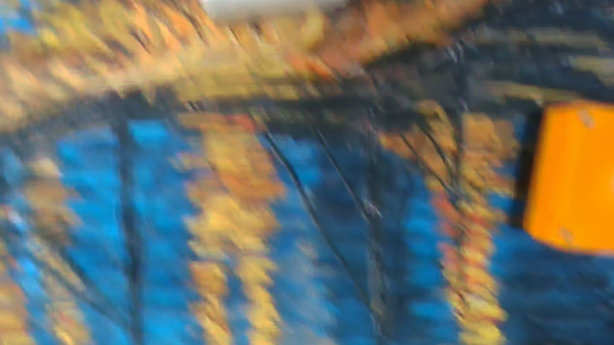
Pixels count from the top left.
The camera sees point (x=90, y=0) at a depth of 36.0 centimeters.
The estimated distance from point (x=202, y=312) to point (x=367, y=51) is 18.1 centimeters.
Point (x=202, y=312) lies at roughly 37.1 centimeters from the camera.
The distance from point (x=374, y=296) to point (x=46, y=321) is 19.4 centimeters.
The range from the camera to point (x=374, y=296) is 37.7 centimeters.
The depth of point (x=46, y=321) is 36.7 centimeters.
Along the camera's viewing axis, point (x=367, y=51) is 37.0 centimeters out.
